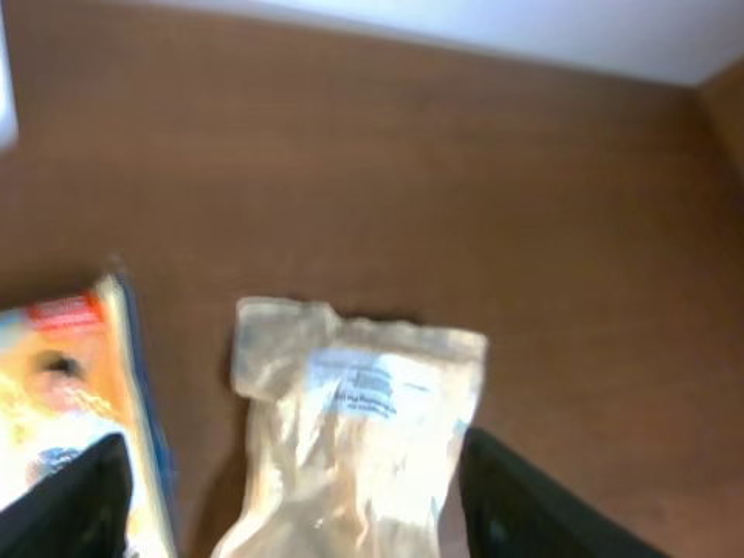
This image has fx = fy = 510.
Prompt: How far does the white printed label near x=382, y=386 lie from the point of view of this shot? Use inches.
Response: ~10.5in

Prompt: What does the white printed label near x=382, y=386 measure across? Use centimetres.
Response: ~3.3cm

